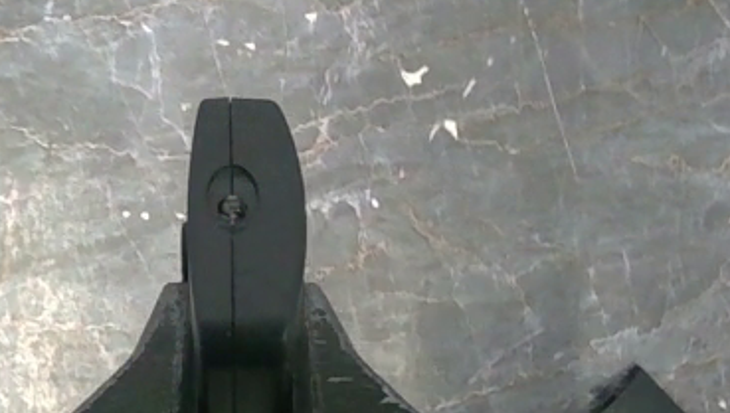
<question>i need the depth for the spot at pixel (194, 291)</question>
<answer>103 mm</answer>
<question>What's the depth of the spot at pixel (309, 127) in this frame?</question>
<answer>334 mm</answer>
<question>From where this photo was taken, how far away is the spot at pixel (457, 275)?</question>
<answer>347 mm</answer>
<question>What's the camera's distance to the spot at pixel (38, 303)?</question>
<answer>319 mm</answer>
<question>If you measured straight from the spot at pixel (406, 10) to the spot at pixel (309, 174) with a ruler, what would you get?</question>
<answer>75 mm</answer>
